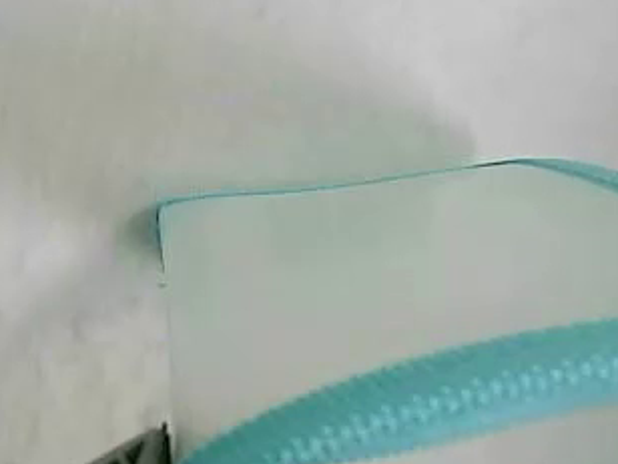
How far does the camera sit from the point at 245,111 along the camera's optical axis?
298 mm

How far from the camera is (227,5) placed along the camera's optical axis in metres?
0.300

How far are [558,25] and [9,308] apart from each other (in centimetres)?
20.4

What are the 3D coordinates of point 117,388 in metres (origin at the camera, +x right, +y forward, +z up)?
(-0.061, 0.281, -0.050)

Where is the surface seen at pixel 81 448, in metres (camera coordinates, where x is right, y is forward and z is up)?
(-0.071, 0.276, -0.068)

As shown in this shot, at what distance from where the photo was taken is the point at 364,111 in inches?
11.96

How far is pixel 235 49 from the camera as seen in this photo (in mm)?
299

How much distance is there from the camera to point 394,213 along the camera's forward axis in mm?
269

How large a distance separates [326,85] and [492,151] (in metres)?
0.060

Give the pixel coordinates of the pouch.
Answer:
(382,286)

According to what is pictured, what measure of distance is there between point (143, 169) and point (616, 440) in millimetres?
165

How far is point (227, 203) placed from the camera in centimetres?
28.7

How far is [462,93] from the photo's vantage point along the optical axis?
12.19 inches

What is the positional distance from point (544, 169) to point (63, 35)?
0.537 feet

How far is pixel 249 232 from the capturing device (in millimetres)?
262
